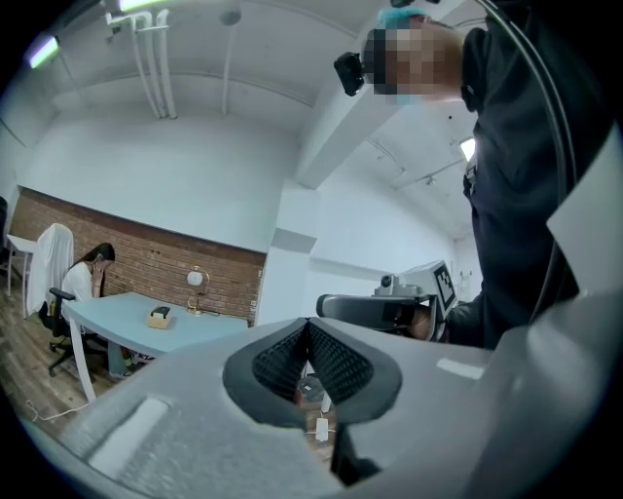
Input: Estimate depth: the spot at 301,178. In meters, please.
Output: Approx. 1.387 meters.
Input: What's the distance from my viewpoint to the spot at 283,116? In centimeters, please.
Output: Approx. 155.5 centimeters.
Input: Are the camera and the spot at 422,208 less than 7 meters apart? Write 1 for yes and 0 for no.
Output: 1
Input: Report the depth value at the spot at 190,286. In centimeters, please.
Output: Approx. 117.4 centimeters.
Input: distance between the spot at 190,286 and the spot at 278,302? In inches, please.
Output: Approx. 34.9 inches.
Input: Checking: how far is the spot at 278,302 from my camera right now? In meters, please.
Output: Approx. 1.304 meters.
